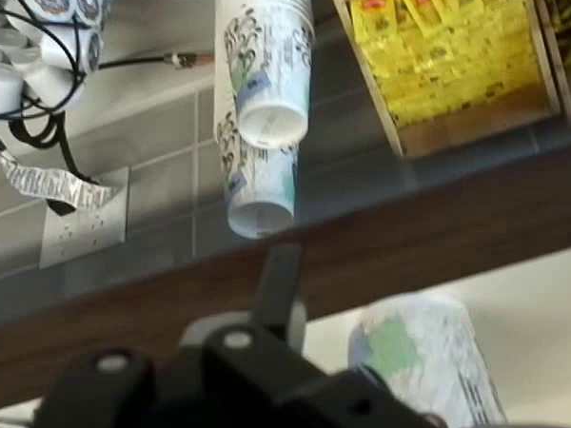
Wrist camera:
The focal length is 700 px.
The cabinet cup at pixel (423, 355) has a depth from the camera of 12 inches.
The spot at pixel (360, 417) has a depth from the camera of 4 inches.
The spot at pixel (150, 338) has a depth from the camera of 15 inches.
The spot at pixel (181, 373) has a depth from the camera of 5 inches.
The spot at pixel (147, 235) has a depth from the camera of 34 inches.
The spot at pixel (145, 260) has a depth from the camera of 33 inches.
